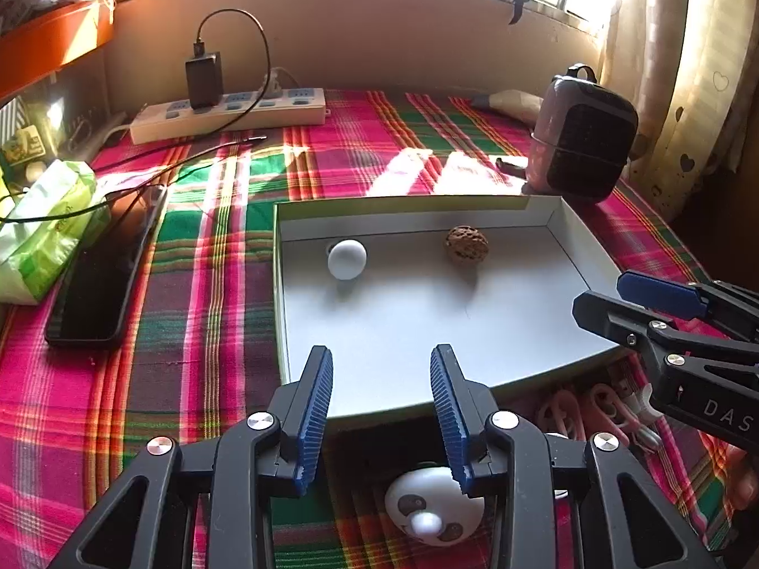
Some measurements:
Looking at this image, is the walnut placed to the right or the left of the white ball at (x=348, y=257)?
1. left 2. right

2. right

Suppose the fingers open to 2 inches. Is the white ball too wide to slip between them?
1. No 2. Yes

1. No

Is the width of the walnut larger than 2.6 inches?
1. No 2. Yes

1. No

